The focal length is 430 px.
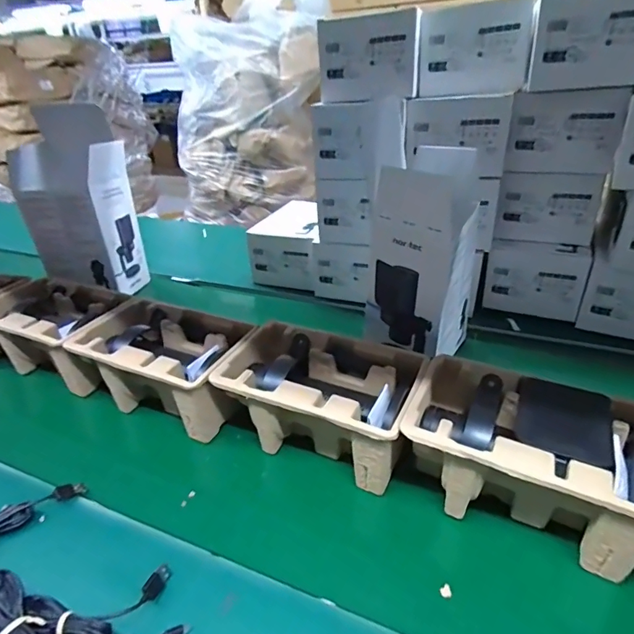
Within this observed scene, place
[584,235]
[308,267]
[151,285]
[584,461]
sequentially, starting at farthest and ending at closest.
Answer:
[151,285], [308,267], [584,235], [584,461]

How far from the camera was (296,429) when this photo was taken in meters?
0.536

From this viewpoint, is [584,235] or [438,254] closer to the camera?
[438,254]

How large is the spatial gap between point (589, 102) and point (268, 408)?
0.603m

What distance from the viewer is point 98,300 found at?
675 millimetres

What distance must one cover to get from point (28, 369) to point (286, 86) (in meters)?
1.244

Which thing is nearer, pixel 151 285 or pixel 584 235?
pixel 584 235

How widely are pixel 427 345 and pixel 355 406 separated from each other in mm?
187

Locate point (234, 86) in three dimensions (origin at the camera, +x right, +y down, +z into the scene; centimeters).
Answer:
(-28.4, -79.3, 148.6)

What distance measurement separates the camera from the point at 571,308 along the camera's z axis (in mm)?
714

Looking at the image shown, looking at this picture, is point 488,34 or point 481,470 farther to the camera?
point 488,34

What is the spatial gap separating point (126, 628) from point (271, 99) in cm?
155.9

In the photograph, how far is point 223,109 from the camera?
1548mm

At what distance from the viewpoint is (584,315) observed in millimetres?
702

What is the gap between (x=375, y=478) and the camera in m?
0.462

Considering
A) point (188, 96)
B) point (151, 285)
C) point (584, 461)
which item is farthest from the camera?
point (188, 96)

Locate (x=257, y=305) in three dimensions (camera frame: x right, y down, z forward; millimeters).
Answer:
(-133, -26, 962)

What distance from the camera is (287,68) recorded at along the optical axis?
4.776 ft

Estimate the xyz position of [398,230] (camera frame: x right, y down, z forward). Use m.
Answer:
(0.102, -0.108, 0.536)

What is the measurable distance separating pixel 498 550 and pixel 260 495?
279 mm

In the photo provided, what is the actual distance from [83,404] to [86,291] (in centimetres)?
17.9

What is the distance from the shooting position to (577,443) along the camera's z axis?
0.391 metres

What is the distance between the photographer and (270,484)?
0.542 m
